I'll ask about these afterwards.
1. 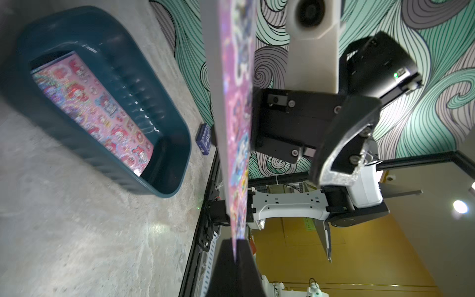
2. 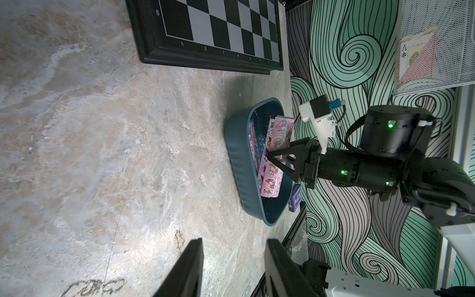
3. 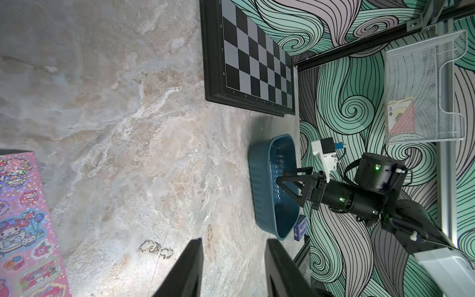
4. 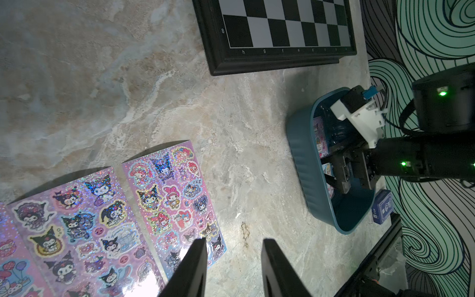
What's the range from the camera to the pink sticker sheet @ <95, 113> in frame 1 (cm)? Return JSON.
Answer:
{"estimate_cm": 23.1}
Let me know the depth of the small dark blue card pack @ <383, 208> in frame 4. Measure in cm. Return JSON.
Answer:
{"estimate_cm": 48.3}
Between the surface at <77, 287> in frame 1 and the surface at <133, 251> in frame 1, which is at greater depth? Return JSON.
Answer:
{"estimate": "surface at <133, 251> in frame 1"}
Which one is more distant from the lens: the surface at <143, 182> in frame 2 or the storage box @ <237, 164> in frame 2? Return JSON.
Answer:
{"estimate": "storage box @ <237, 164> in frame 2"}
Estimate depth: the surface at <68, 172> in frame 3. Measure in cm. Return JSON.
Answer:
{"estimate_cm": 17.7}
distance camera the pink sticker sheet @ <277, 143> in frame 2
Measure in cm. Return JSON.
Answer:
{"estimate_cm": 37.4}
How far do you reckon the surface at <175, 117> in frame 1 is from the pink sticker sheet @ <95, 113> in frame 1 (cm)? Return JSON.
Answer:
{"estimate_cm": 13.2}
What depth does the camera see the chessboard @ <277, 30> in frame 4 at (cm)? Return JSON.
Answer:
{"estimate_cm": 26.7}
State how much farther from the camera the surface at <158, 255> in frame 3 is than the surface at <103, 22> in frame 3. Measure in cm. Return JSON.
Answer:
{"estimate_cm": 4.2}
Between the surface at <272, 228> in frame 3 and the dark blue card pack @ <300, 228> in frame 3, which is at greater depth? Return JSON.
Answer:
{"estimate": "dark blue card pack @ <300, 228> in frame 3"}
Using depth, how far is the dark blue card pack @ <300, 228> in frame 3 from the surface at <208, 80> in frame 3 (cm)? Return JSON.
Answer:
{"estimate_cm": 60.5}
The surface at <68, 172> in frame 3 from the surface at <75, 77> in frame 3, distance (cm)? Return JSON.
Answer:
{"estimate_cm": 9.8}
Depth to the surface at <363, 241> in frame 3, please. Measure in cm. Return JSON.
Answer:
{"estimate_cm": 64.9}
